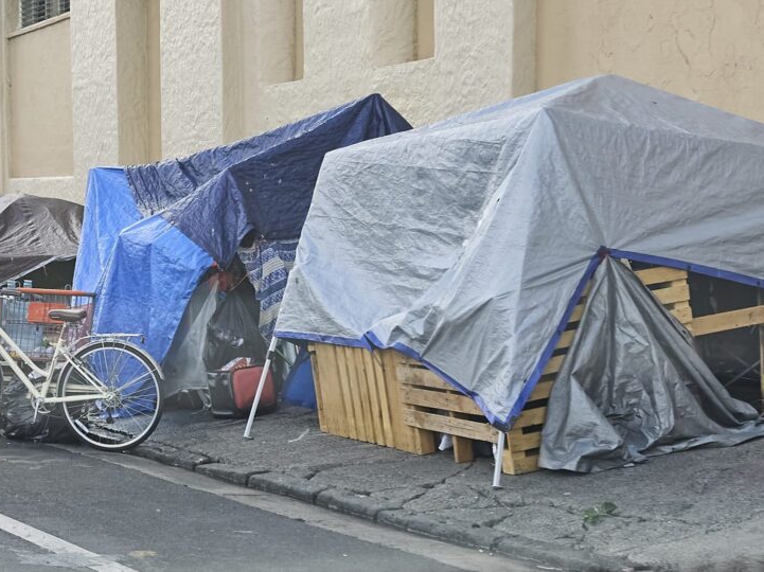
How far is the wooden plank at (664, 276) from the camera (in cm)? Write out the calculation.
Opposite edges: (638, 277), (687, 272)
Physical size ~ 31.7 cm
Apparent size = sqrt((687 - 638)**2 + (277 - 272)**2) = 49 px
Focal length ~ 1220 px
Depth = focal length * physical size / apparent size = 1220 * 31.7 / 49 = 789.3 cm
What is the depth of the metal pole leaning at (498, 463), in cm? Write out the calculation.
Opposite edges: (499, 431), (495, 488)
Physical size ~ 34.6 cm
Apparent size = sqrt((499 - 495)**2 + (488 - 431)**2) = 57 px
Depth = focal length * physical size / apparent size = 1220 * 34.6 / 57 = 740.6 cm
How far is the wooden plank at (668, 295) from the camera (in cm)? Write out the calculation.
Opposite edges: (653, 293), (689, 291)
Physical size ~ 24.0 cm
Apparent size = sqrt((689 - 653)**2 + (293 - 291)**2) = 36 px
Depth = focal length * physical size / apparent size = 1220 * 24.0 / 36 = 813.3 cm
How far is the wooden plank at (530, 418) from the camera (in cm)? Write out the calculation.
Opposite edges: (511, 429), (546, 406)
Physical size ~ 25.8 cm
Apparent size = sqrt((546 - 511)**2 + (429 - 406)**2) = 42 px
Depth = focal length * physical size / apparent size = 1220 * 25.8 / 42 = 749.4 cm
